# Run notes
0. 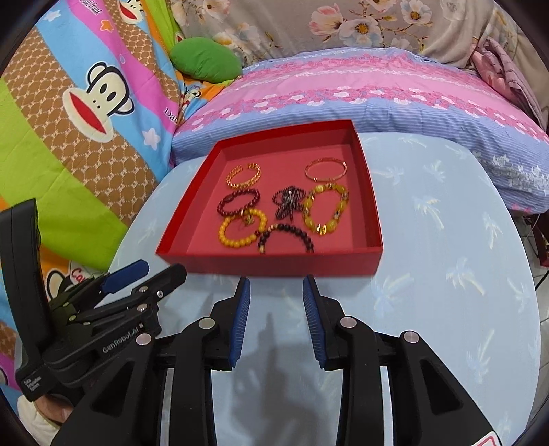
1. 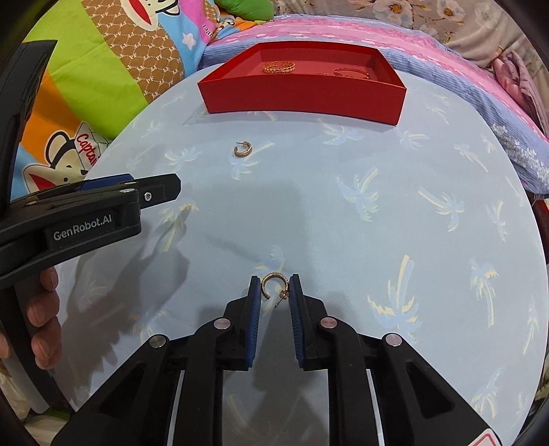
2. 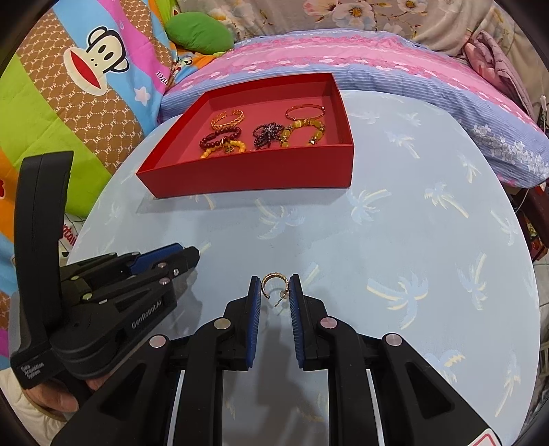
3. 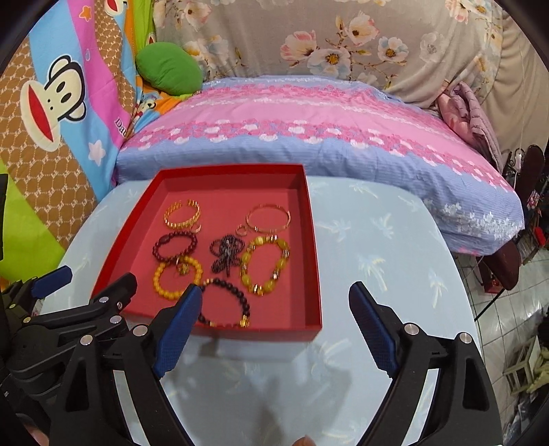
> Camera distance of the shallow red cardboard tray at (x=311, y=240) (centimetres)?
It's about 21.9 cm away.
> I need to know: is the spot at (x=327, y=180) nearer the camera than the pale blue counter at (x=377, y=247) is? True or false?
false
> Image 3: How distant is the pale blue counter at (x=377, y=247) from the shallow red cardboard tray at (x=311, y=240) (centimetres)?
Roughly 10.8 cm in a straight line.
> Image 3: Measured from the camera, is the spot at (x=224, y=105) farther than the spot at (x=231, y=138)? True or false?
true
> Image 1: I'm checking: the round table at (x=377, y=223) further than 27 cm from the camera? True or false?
false
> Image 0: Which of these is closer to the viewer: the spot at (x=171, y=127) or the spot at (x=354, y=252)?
The spot at (x=354, y=252), I think.
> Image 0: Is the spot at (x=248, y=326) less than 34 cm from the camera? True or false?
true
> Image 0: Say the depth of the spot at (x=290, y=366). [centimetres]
Its depth is about 15.9 cm.
